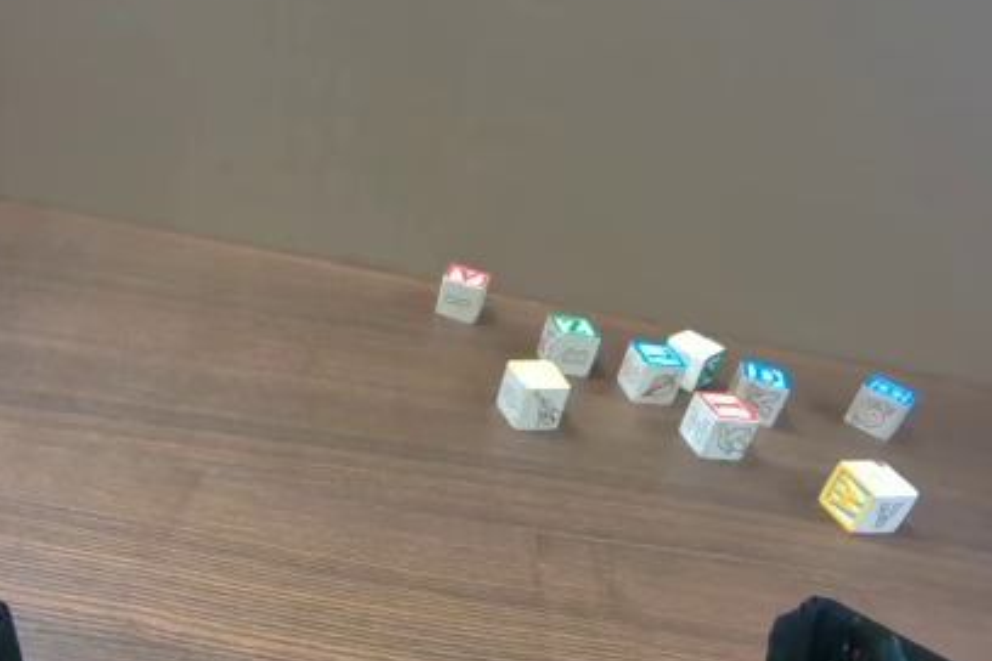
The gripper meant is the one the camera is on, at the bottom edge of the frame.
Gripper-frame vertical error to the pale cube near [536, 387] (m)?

Down: 0.141m.

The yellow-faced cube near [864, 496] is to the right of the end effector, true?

Yes.

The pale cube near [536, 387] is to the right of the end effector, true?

Yes.

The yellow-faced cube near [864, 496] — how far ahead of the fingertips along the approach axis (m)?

Approx. 0.281m.

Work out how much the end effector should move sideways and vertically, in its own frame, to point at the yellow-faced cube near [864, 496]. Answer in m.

Right: 0.248m, down: 0.182m.

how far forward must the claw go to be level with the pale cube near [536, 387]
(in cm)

Approx. 33.0cm.

